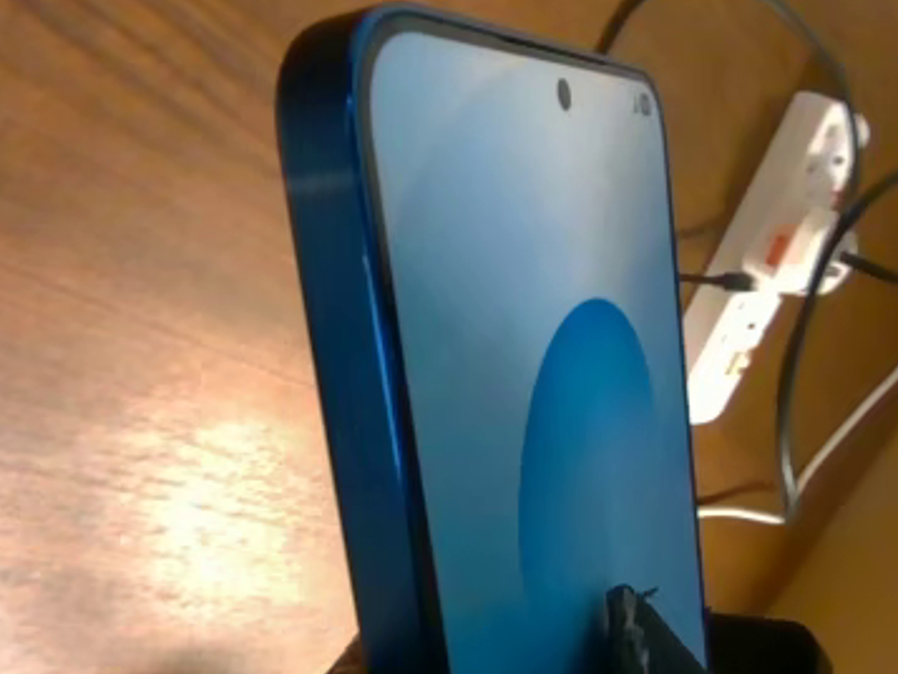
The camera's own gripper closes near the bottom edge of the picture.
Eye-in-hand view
For this image, determine the depth of the phone.
Options: 18 mm | 8 mm | 39 mm | 85 mm
Answer: 85 mm
What's the lateral misalignment of the phone relative to the jaws?
Answer: 4 mm to the left
